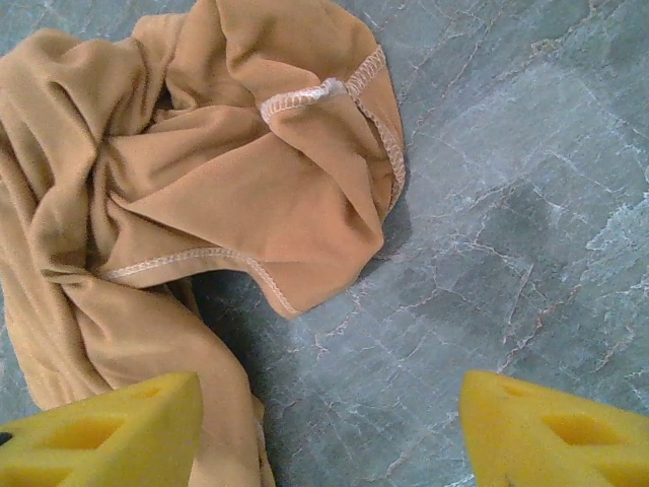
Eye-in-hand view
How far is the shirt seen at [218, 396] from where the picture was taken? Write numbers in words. one hundred eighty-four millimetres
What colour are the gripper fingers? Yellow
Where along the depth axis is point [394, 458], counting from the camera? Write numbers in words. one hundred ninety-one millimetres
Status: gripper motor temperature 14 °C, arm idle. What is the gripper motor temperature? 14 °C
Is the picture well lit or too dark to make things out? Well lit
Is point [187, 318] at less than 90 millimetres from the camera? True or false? false
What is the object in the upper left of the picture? A crumpled piece of fabric
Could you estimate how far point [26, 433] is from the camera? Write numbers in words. sixty-four millimetres
